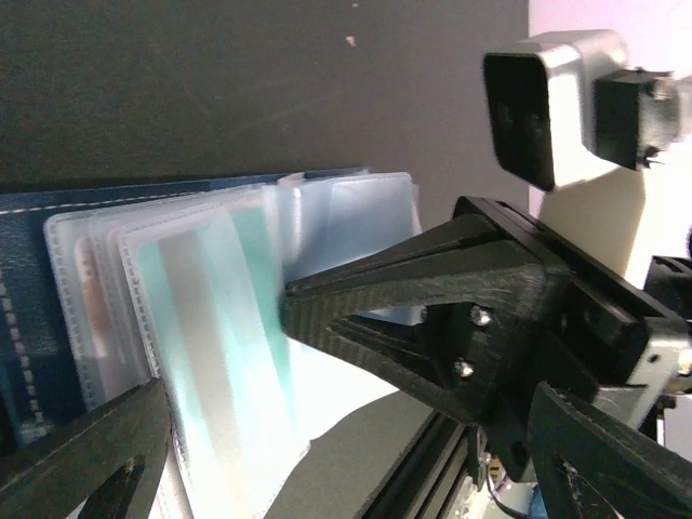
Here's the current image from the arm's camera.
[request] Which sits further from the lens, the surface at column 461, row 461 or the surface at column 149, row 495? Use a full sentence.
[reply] Of the surface at column 149, row 495 and the surface at column 461, row 461, the one farther from the camera is the surface at column 461, row 461.
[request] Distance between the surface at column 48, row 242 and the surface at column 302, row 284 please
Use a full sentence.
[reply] Measured point to point, the surface at column 48, row 242 and the surface at column 302, row 284 are 73 mm apart.
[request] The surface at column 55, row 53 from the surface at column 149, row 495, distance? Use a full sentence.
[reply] The surface at column 55, row 53 and the surface at column 149, row 495 are 96 mm apart.
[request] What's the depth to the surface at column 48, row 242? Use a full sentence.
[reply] By my estimate, the surface at column 48, row 242 is 88 mm from the camera.
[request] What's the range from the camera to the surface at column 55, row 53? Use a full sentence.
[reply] The z-distance from the camera to the surface at column 55, row 53 is 90 mm.
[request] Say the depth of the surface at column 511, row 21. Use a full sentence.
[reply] From the viewpoint of this photo, the surface at column 511, row 21 is 485 mm away.
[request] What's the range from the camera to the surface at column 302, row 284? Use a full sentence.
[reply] The range from the camera to the surface at column 302, row 284 is 143 mm.
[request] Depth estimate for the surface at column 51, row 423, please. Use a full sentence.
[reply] The distance between the camera and the surface at column 51, row 423 comes out to 91 mm.
